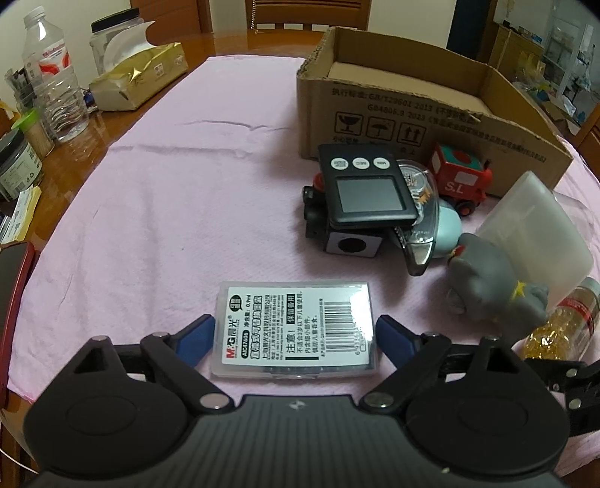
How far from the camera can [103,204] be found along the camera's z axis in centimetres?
20.7

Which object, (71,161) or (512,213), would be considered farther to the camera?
(71,161)

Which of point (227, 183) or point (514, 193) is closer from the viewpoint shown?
point (514, 193)

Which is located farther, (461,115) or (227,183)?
(227,183)

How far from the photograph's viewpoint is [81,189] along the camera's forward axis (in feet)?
0.724

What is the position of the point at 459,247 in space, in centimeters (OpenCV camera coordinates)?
(10.1, -0.3, 15.3)

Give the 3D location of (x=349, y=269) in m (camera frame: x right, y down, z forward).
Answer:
(0.034, 0.011, 0.177)

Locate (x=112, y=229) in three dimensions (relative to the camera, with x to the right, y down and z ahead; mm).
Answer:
(-150, -19, 192)

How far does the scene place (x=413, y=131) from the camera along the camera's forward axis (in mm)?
182

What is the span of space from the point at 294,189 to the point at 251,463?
194 millimetres

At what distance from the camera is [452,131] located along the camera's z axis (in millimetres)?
172

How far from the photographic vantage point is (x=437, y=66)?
1.019 feet

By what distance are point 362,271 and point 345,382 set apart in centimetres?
7.1

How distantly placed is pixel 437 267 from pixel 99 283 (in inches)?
9.56

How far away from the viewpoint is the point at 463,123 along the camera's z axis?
6.45 inches

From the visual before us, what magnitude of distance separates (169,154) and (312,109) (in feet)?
0.476

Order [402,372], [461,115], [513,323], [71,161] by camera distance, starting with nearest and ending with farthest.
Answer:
[402,372]
[513,323]
[461,115]
[71,161]

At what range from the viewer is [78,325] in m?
0.148

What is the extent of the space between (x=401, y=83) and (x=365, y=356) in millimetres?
355

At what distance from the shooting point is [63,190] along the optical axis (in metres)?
0.226

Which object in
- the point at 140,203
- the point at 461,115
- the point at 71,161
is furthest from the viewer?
the point at 71,161

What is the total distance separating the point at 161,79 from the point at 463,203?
0.416m

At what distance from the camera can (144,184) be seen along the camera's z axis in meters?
0.218
